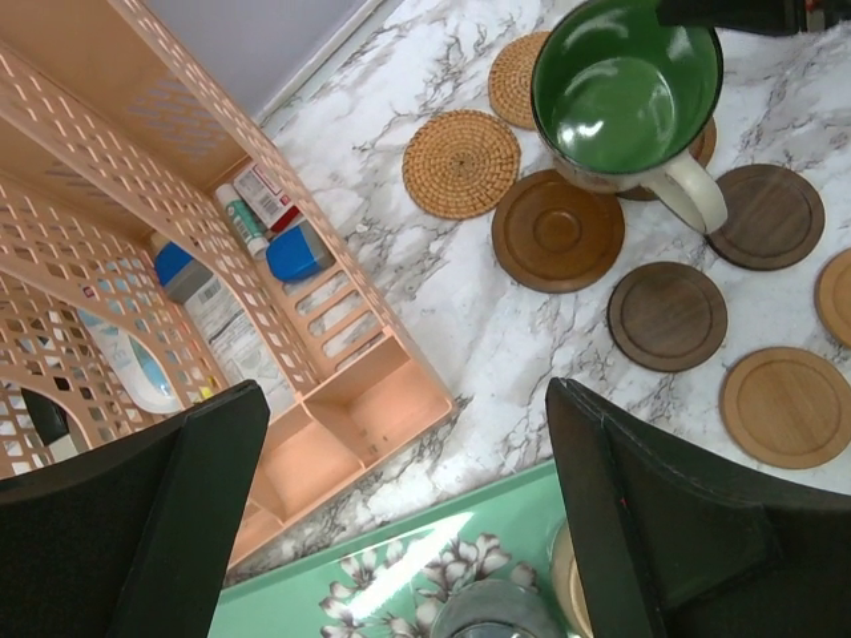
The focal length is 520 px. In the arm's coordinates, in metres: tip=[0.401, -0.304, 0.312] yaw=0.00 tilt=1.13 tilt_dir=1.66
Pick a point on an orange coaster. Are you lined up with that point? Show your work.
Orange coaster: at (785, 395)
Going straight down, the gripper lands at: (488, 433)
Offset right in the picture ≈ 0.222 m
Offset up in the picture ≈ 0.023 m
Picture right, in the arm's axes = (cos(yaw), sin(yaw)) = (cos(0.00), sin(0.00)) = (1.000, 0.000)
Picture up, in the arm's axes = (-sin(yaw), cos(yaw)) = (0.000, 1.000)
Move = offset right * picture right + offset up * picture up = 0.222 * (1.000, 0.000) + 0.023 * (0.000, 1.000) = (0.222, 0.023) m
Goal = tip + move = (0.401, -0.304) + (0.222, 0.023) = (0.623, -0.281) m
Distance to move = sqrt(0.222^2 + 0.023^2) = 0.223 m
Lined up (within 0.02 m)? 0.223 >= 0.02, so no
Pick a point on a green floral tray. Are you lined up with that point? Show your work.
Green floral tray: at (382, 584)
Going straight down, the gripper lands at: (488, 433)
Offset right in the picture ≈ -0.089 m
Offset up in the picture ≈ -0.117 m
Picture right, in the arm's axes = (cos(yaw), sin(yaw)) = (cos(0.00), sin(0.00)) = (1.000, 0.000)
Picture up, in the arm's axes = (-sin(yaw), cos(yaw)) = (0.000, 1.000)
Move = offset right * picture right + offset up * picture up = -0.089 * (1.000, 0.000) + (-0.117) * (0.000, 1.000) = (-0.089, -0.117) m
Goal = tip + move = (0.401, -0.304) + (-0.089, -0.117) = (0.312, -0.421) m
Distance to move = sqrt((-0.089)^2 + (-0.117)^2) = 0.147 m
Lined up (within 0.02 m)? 0.147 >= 0.02, so no
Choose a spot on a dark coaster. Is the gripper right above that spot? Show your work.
Dark coaster: at (666, 306)
Going straight down, the gripper lands at: (488, 433)
Offset right in the picture ≈ 0.146 m
Offset up in the picture ≈ 0.096 m
Picture right, in the arm's axes = (cos(yaw), sin(yaw)) = (cos(0.00), sin(0.00)) = (1.000, 0.000)
Picture up, in the arm's axes = (-sin(yaw), cos(yaw)) = (0.000, 1.000)
Move = offset right * picture right + offset up * picture up = 0.146 * (1.000, 0.000) + 0.096 * (0.000, 1.000) = (0.146, 0.096) m
Goal = tip + move = (0.401, -0.304) + (0.146, 0.096) = (0.547, -0.208) m
Distance to move = sqrt(0.146^2 + 0.096^2) = 0.175 m
Lined up (within 0.02 m)? 0.175 >= 0.02, so no
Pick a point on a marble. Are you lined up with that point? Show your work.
Marble: at (495, 338)
Going straight down, the gripper lands at: (488, 433)
Offset right in the picture ≈ 0.009 m
Offset up in the picture ≈ 0.079 m
Picture right, in the arm's axes = (cos(yaw), sin(yaw)) = (cos(0.00), sin(0.00)) = (1.000, 0.000)
Picture up, in the arm's axes = (-sin(yaw), cos(yaw)) = (0.000, 1.000)
Move = offset right * picture right + offset up * picture up = 0.009 * (1.000, 0.000) + 0.079 * (0.000, 1.000) = (0.009, 0.079) m
Goal = tip + move = (0.401, -0.304) + (0.009, 0.079) = (0.410, -0.225) m
Distance to move = sqrt(0.009^2 + 0.079^2) = 0.080 m
Lined up (within 0.02 m)? 0.080 >= 0.02, so no
